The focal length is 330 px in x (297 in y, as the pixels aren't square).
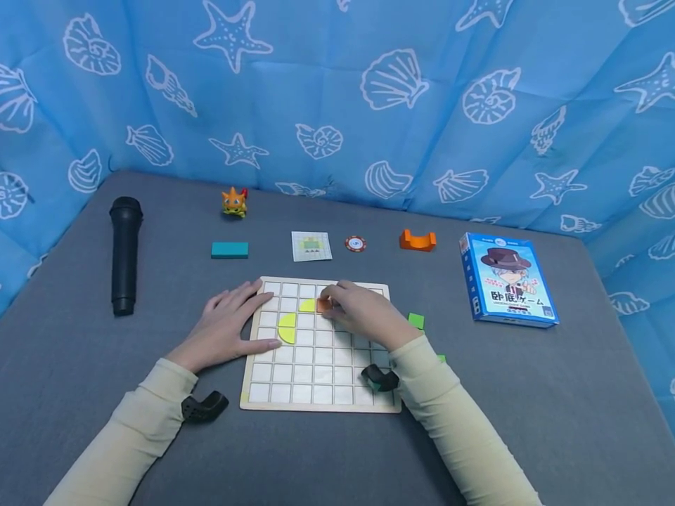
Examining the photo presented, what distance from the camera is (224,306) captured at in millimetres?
494

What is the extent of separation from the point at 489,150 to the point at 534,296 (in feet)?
0.943

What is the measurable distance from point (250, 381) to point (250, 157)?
0.435 metres

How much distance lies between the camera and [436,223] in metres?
0.697

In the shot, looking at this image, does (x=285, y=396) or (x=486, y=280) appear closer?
(x=285, y=396)

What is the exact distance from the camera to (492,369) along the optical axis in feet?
1.727

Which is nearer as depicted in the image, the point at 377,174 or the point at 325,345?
the point at 325,345

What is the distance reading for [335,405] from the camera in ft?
1.526

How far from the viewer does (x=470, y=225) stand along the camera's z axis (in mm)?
714

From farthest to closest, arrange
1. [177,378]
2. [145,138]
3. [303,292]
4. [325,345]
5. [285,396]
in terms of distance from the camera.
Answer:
[145,138], [303,292], [325,345], [285,396], [177,378]

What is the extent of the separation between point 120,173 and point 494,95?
71.4 centimetres

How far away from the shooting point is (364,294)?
0.470 meters

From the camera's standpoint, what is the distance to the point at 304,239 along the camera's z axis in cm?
62.5

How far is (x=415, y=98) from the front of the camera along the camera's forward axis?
504 millimetres

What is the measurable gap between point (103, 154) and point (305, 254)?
17.65 inches

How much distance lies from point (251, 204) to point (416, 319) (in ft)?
1.317

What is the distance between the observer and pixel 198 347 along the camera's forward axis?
16.92 inches

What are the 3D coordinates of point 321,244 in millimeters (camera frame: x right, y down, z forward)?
(-30, -17, 622)

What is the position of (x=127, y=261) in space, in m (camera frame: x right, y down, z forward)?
(-0.339, 0.014, 0.530)

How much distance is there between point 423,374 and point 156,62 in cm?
60.6

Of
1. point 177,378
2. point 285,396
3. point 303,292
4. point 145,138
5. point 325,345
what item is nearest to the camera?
point 177,378

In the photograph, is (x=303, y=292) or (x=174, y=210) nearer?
(x=303, y=292)

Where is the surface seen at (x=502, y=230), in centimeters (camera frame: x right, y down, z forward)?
(34.3, -5.2, 70.5)
